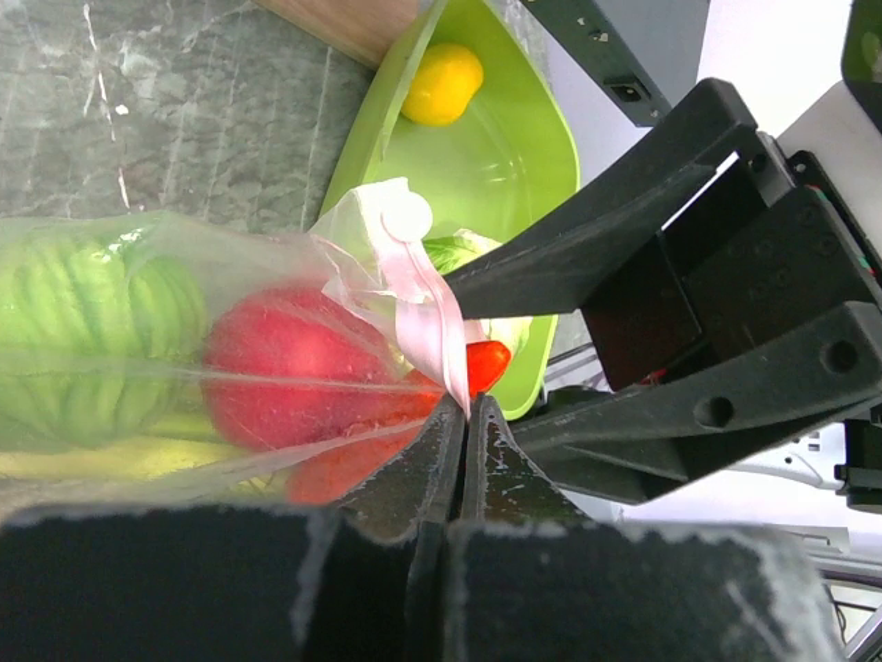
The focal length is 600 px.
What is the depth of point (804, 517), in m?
0.770
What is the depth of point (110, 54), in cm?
36.6
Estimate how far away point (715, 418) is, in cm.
15.4
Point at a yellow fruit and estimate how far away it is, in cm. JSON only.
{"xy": [449, 76], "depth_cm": 53.7}
